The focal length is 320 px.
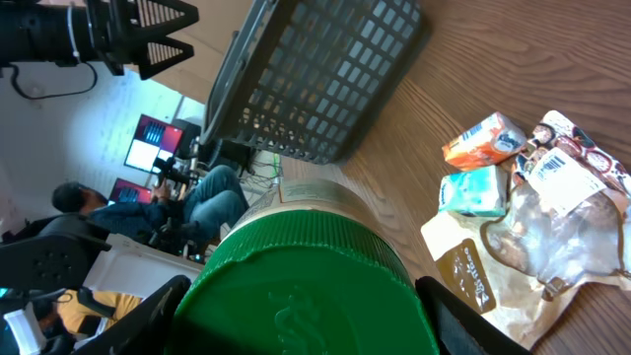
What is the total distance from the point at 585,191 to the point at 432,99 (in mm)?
293

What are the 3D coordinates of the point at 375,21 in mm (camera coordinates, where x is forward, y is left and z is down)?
(513, -101, -250)

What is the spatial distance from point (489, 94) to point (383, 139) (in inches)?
7.88

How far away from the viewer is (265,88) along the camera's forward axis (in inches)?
20.15

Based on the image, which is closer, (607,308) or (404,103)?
(607,308)

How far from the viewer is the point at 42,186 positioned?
3.031 metres

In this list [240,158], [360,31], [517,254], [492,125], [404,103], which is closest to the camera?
[517,254]

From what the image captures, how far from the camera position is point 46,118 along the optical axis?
3.080m

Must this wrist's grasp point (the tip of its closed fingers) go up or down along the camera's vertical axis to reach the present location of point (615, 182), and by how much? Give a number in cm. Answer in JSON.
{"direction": "up", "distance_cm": 3.0}

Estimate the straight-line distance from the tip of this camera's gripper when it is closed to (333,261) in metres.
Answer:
0.031

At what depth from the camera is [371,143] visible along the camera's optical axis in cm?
61.4

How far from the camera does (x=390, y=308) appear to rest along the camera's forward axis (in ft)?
0.233

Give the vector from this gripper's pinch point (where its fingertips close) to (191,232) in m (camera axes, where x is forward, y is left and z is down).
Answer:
(1.739, 0.695, 0.288)

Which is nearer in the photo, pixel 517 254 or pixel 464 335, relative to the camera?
pixel 464 335

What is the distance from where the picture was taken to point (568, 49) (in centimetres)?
35.4

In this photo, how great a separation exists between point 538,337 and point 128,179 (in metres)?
3.456

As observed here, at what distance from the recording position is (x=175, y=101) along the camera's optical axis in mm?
3764

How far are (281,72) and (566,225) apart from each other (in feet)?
1.348

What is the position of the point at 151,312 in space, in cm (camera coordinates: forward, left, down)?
(7.0, 3.6, 3.0)

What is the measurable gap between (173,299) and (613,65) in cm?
42.7

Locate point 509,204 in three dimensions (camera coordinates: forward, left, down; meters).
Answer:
(0.334, -0.207, 0.030)

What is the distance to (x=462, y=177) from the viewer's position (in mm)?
381

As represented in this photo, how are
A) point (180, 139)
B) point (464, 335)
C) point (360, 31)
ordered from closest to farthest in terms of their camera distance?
point (464, 335) < point (360, 31) < point (180, 139)

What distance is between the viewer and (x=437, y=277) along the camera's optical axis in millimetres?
395

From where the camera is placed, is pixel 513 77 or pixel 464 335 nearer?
pixel 464 335

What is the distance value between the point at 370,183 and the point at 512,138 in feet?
0.874

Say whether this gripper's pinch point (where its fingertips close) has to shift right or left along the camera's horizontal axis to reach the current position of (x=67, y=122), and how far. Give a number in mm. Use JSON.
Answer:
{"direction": "left", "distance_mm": 2442}
